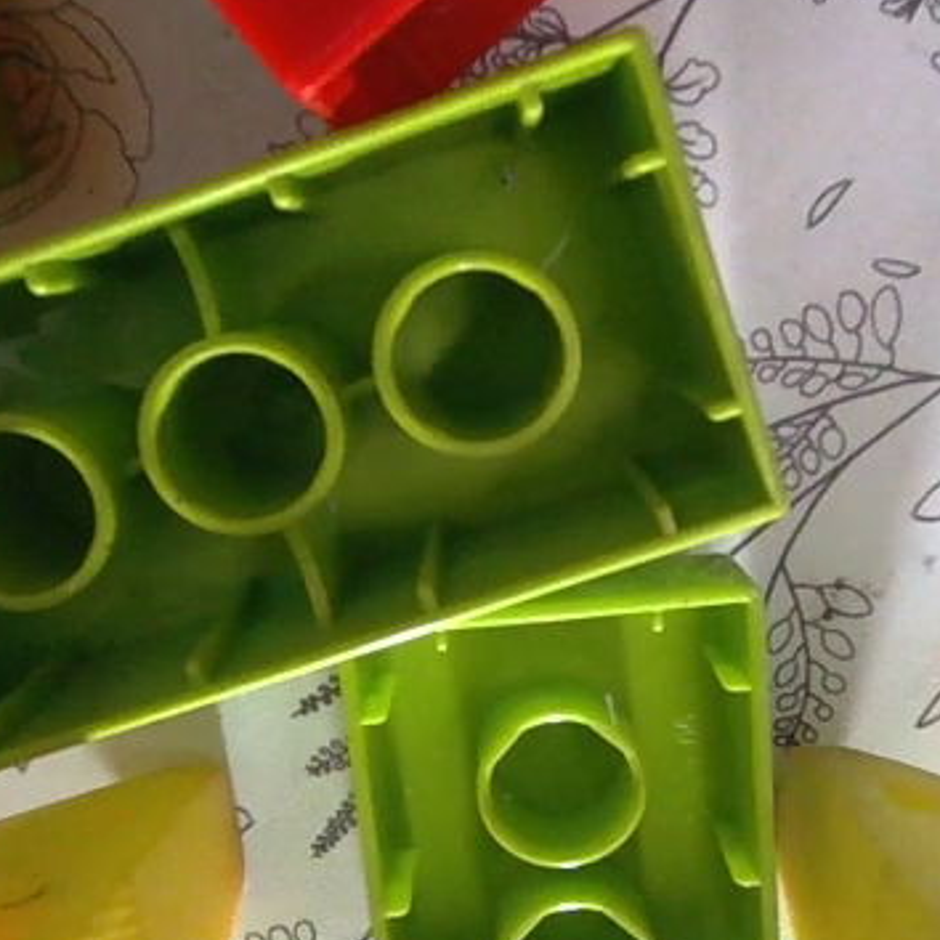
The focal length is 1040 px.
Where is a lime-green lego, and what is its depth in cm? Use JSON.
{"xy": [561, 758], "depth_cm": 8.4}
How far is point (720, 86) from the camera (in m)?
0.083
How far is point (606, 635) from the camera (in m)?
0.082
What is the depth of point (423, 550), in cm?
7.8
